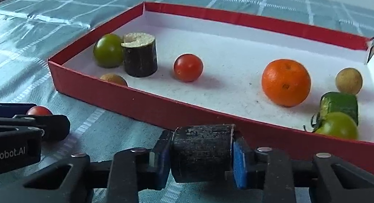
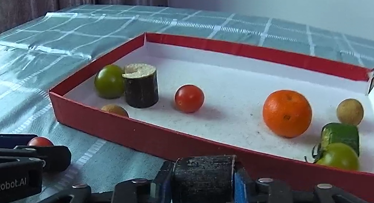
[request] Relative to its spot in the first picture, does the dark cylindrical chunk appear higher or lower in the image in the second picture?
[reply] lower
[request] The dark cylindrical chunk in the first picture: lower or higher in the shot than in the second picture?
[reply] higher
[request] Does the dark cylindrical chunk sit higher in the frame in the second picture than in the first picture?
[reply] no
